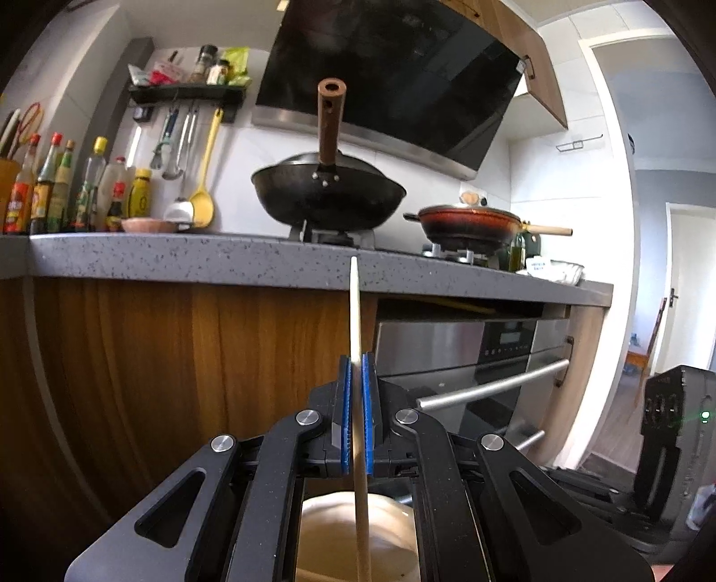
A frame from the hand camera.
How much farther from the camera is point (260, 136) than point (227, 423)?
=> 448 mm
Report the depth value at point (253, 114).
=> 653 mm
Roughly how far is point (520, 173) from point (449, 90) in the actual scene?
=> 643 mm
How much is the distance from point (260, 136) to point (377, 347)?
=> 760 mm
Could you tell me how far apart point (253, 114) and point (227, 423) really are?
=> 805 mm
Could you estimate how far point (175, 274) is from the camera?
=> 213 mm
